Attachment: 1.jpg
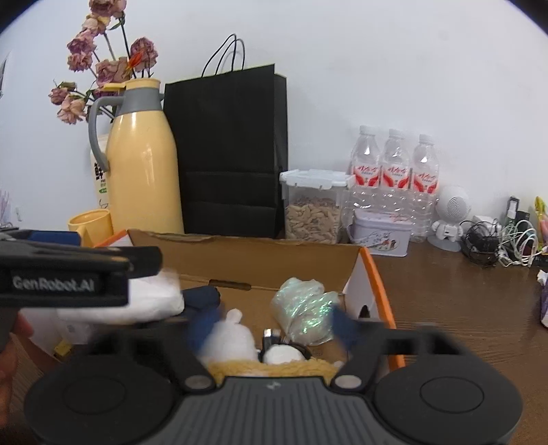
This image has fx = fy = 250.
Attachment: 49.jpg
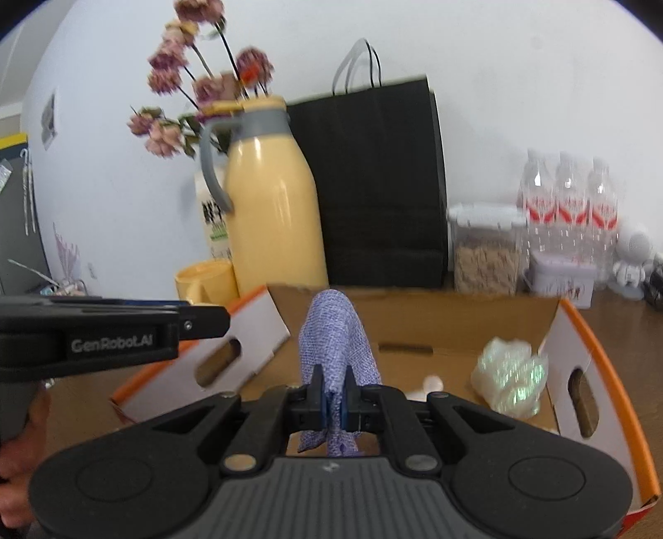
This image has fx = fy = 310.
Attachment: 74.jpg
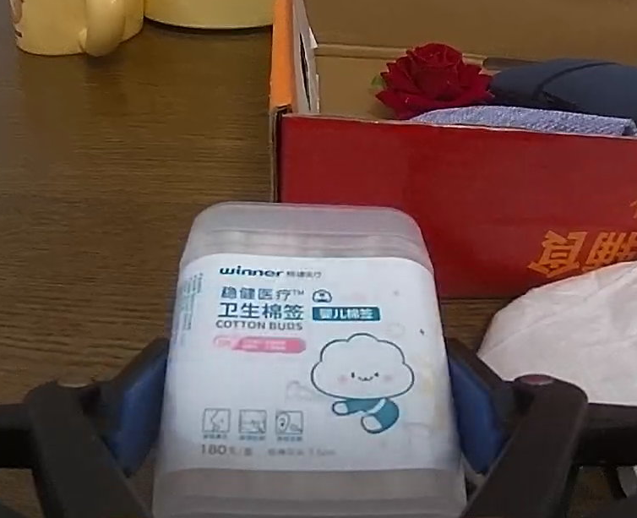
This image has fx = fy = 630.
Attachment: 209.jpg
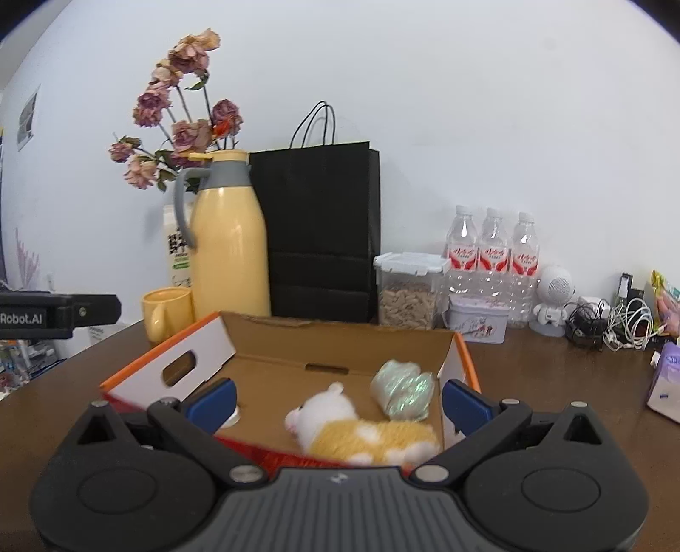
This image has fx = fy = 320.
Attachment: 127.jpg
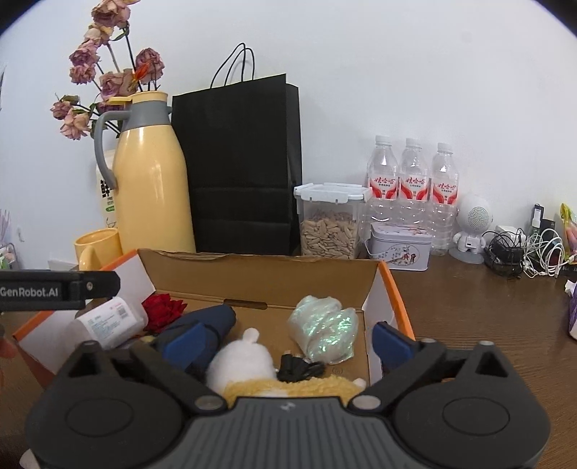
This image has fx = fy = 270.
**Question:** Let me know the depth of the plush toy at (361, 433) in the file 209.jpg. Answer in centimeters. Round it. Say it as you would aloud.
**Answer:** Twenty-two centimetres.

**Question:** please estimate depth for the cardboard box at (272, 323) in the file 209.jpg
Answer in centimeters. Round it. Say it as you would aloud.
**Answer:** Forty-two centimetres.

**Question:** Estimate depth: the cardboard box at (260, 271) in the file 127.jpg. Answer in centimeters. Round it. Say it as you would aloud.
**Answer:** Thirty-two centimetres.

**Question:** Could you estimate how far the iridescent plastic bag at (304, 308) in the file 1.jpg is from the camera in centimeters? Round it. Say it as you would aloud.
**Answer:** Twenty-two centimetres.

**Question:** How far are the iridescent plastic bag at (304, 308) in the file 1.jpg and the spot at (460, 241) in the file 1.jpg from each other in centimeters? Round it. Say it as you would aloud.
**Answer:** Forty-six centimetres.

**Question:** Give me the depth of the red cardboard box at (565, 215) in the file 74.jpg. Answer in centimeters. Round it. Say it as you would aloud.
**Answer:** Nineteen centimetres.

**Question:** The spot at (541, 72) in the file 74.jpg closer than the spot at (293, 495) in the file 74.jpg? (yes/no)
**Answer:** No.

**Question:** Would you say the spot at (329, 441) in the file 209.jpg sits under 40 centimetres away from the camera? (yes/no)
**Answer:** Yes.

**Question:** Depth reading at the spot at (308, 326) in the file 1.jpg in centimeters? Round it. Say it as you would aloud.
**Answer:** Twenty-two centimetres.

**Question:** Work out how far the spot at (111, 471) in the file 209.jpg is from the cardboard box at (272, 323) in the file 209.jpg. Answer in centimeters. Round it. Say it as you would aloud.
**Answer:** Thirty-seven centimetres.

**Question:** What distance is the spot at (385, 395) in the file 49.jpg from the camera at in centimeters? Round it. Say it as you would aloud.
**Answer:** Nine centimetres.

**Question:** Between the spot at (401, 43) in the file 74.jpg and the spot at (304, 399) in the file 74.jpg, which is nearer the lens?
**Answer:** The spot at (304, 399) in the file 74.jpg.

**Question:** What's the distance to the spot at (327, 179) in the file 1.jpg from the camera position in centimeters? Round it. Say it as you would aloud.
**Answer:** Thirty-nine centimetres.

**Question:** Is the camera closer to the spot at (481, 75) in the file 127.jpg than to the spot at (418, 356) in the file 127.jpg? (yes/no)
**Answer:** No.

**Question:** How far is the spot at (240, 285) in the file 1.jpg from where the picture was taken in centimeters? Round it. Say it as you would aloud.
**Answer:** Thirty-three centimetres.

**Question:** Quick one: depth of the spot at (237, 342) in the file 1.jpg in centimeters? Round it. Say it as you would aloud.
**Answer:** Seventeen centimetres.

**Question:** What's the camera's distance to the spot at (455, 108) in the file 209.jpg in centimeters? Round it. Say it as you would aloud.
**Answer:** Fifty-one centimetres.

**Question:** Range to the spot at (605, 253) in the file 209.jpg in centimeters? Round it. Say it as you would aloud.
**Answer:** Fifty centimetres.

